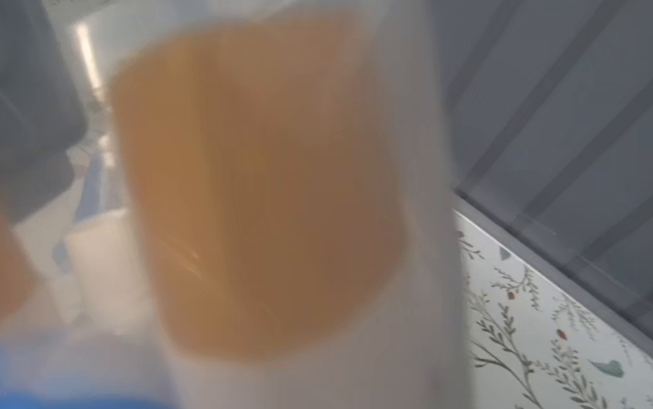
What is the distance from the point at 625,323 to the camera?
429 millimetres

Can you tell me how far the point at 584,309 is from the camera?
42.2cm

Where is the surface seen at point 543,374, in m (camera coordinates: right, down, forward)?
(0.156, 0.118, 0.364)

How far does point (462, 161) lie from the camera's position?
478 mm

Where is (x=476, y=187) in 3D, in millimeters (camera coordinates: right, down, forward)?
(140, -13, 481)

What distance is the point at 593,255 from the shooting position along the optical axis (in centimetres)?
44.7

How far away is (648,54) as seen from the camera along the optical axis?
1.206ft

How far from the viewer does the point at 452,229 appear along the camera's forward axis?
42.2 cm

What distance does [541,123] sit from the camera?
0.424 m

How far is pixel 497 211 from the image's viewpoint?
480 mm

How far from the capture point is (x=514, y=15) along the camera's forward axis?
1.316 feet

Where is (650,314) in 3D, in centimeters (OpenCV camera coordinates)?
(27.2, 9.1, 44.4)

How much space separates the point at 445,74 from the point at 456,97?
0.022 metres

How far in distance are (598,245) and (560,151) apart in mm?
86
